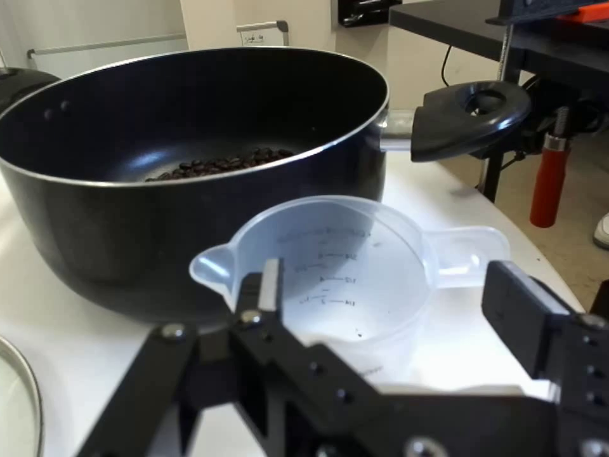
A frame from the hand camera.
Query: If I'm looking through this camera, how far away is the pale translucent plastic cup located at <335, 280>? (in cm) No need to be exact. Digits only.
Result: 22
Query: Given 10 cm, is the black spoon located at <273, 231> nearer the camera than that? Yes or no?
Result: no black spoon in view
Query: How far does the point at <528, 67> lie from the point of view of this shot? (in cm) No need to be exact. Digits only.
Result: 34
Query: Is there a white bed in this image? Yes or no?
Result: no
Query: Tell me how far it is between the point at <571, 188> and the point at <474, 102>. (in cm) No need to be exact. Digits only.
Result: 189
